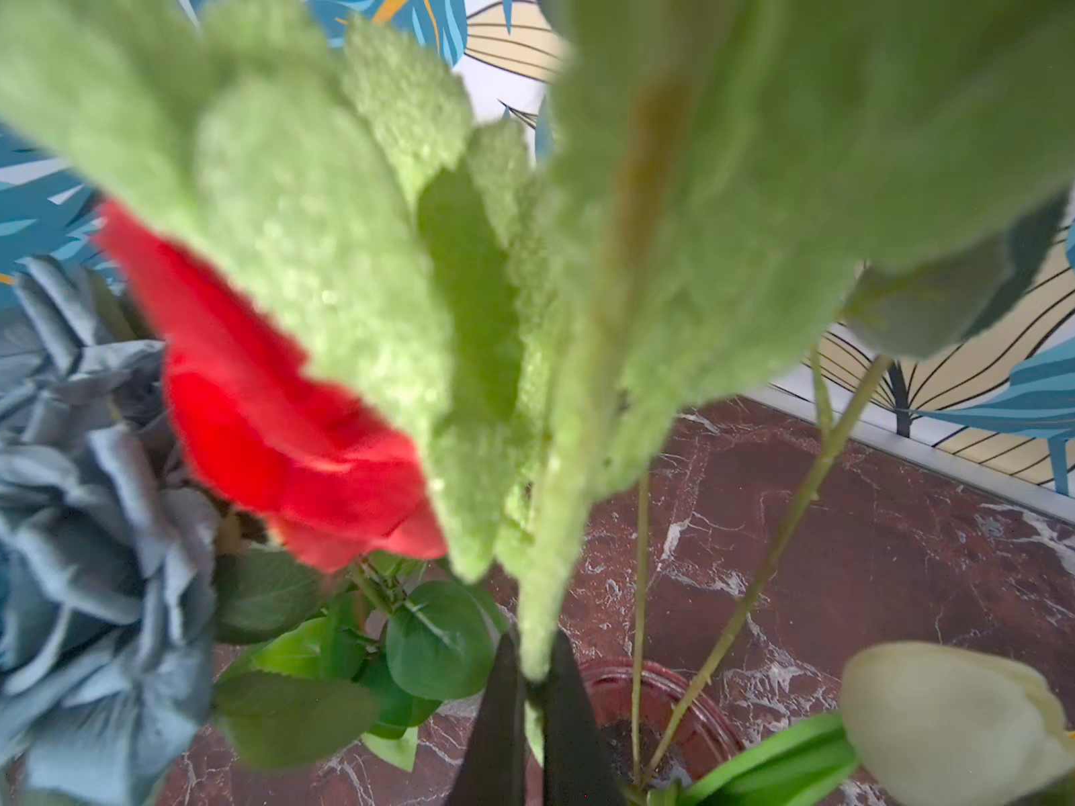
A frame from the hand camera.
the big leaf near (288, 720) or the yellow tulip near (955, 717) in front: yellow tulip
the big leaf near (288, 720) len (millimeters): 44
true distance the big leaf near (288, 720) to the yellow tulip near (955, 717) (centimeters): 16.9
